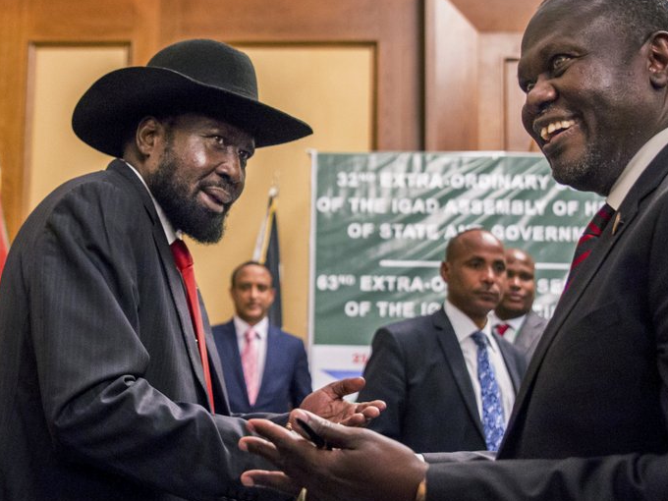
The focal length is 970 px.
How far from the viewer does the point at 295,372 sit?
20.8 feet

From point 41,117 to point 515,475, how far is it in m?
6.26

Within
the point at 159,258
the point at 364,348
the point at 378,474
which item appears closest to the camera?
the point at 378,474

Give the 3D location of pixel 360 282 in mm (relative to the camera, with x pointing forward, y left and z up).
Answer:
(6247, -167, -205)

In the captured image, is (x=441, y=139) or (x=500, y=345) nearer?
(x=500, y=345)

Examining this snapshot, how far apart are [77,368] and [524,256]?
178 inches

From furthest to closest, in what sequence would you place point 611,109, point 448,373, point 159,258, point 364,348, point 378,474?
point 364,348
point 448,373
point 159,258
point 611,109
point 378,474

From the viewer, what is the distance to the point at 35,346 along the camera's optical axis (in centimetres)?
201

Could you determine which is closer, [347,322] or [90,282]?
[90,282]

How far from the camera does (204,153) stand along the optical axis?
2.56 m

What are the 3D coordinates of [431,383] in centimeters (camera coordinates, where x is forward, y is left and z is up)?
(425, -43, -58)

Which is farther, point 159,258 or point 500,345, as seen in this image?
point 500,345

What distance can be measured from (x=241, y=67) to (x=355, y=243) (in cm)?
380

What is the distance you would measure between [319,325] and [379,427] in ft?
6.99

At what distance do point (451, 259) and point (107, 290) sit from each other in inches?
124

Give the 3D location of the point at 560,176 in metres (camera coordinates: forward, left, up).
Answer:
(1.86, -0.43, 0.14)

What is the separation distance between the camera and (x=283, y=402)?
627 cm

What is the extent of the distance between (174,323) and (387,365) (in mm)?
2147

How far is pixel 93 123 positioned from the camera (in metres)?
2.58

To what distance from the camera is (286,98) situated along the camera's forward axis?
23.1 feet

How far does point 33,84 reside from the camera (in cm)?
707

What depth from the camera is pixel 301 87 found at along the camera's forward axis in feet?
23.1

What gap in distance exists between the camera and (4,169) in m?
6.94
